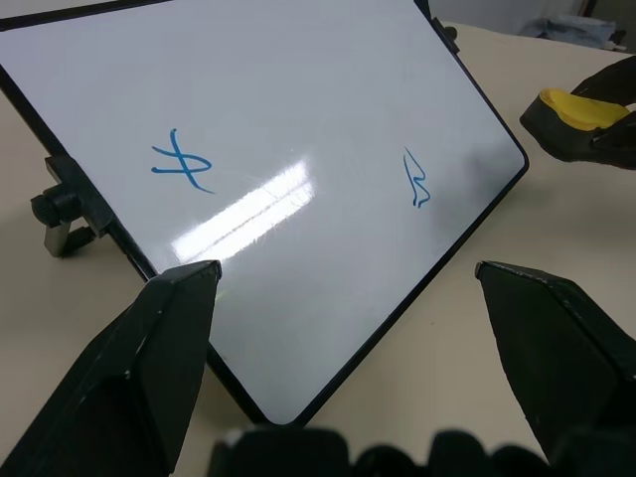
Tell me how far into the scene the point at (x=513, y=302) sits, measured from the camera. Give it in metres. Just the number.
0.089
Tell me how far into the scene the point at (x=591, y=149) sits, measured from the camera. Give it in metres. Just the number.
0.190
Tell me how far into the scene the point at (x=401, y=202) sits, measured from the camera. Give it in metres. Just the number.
0.226
